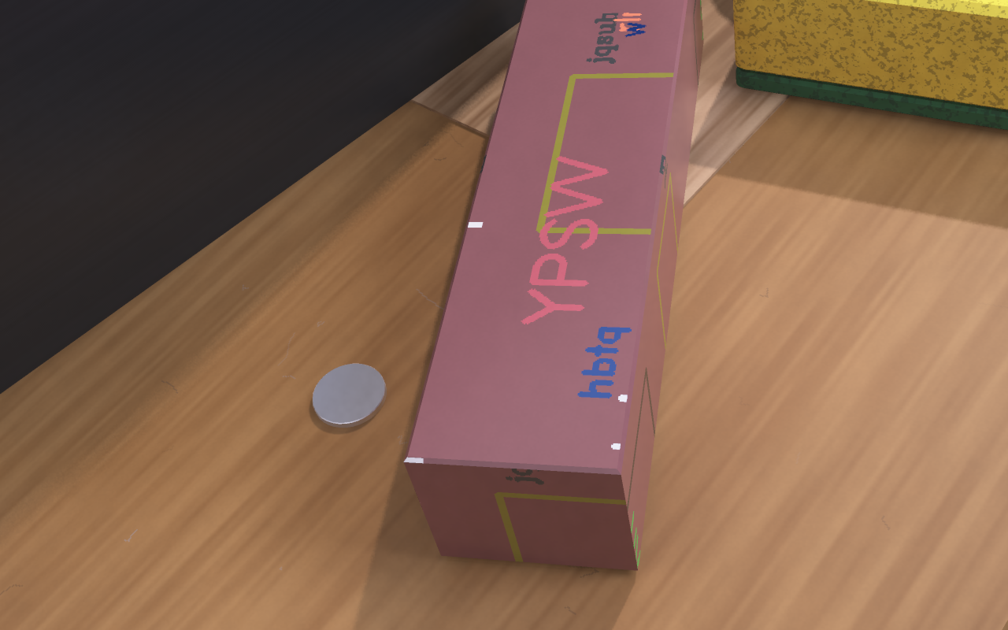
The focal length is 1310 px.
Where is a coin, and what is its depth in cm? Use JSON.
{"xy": [349, 395], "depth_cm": 32.2}
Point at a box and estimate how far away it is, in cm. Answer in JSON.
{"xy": [563, 292], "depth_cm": 28.2}
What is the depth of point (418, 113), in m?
0.391
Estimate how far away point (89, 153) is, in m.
0.326
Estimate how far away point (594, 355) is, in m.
0.269
